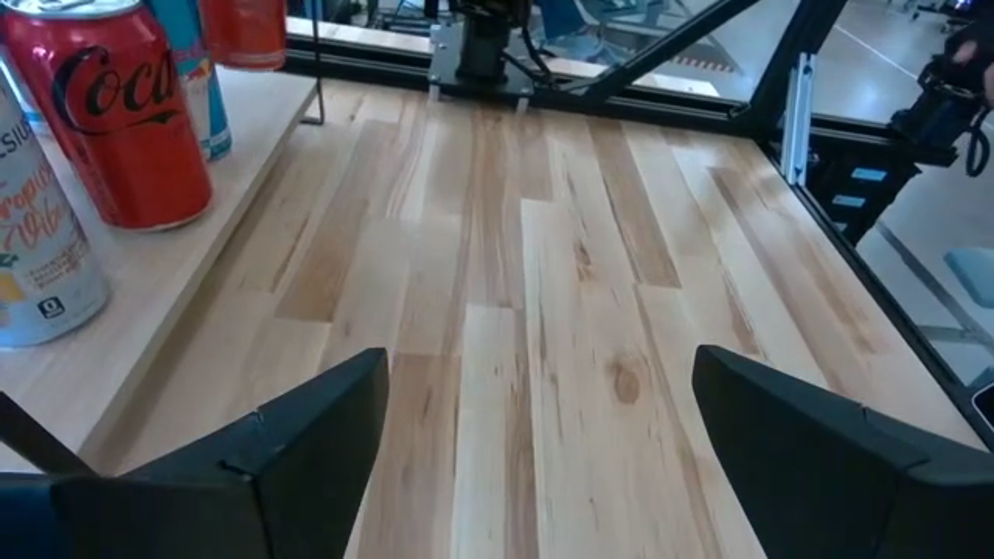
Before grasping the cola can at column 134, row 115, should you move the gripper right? no
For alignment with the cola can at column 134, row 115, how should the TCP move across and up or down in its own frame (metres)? left by 0.199 metres, then up by 0.049 metres
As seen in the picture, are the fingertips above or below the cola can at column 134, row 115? below
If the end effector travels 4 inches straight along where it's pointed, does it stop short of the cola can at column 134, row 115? yes
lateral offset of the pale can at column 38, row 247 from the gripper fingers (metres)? left by 0.208 metres
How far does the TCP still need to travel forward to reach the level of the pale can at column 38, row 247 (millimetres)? 108 millimetres
